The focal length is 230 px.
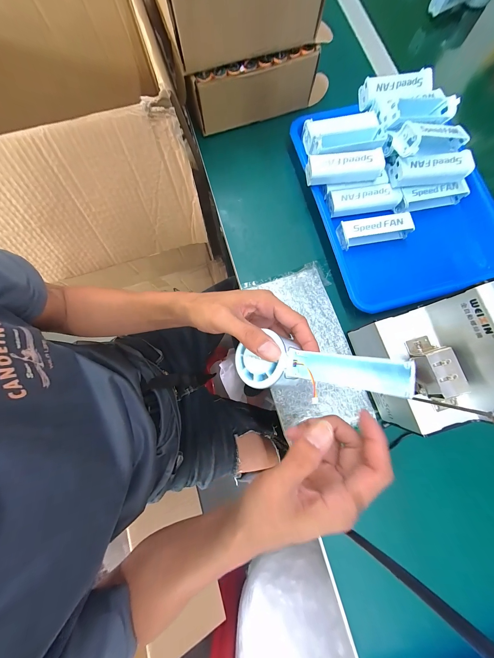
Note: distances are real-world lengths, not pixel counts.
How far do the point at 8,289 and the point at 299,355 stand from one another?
300 mm

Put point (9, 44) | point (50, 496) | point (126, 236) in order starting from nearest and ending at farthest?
point (50, 496) < point (126, 236) < point (9, 44)

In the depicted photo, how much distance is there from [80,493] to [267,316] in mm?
274

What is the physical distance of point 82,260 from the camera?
368 mm

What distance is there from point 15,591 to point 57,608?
46 mm

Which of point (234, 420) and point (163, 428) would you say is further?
point (234, 420)

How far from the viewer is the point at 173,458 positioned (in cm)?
42.6

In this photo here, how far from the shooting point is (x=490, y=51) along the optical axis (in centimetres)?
81.4

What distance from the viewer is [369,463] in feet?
0.59

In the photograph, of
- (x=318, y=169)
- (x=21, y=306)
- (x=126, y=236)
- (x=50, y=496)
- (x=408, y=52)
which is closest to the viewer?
(x=50, y=496)

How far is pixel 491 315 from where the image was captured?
187mm

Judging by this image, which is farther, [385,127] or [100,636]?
[385,127]

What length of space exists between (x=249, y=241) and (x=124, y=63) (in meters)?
0.55

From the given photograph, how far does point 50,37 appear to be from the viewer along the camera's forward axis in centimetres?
41.8

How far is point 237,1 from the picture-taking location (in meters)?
0.27

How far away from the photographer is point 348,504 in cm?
16.7

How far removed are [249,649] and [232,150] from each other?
3.736ft

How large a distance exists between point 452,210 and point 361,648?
603 millimetres

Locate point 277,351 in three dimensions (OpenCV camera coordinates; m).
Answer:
(0.027, 0.020, 0.201)

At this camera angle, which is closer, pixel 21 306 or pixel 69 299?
pixel 21 306

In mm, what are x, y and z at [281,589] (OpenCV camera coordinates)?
(82, 625, 546)

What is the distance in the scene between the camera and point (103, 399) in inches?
13.15

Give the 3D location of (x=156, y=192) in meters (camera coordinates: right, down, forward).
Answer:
(-0.131, -0.197, 0.329)
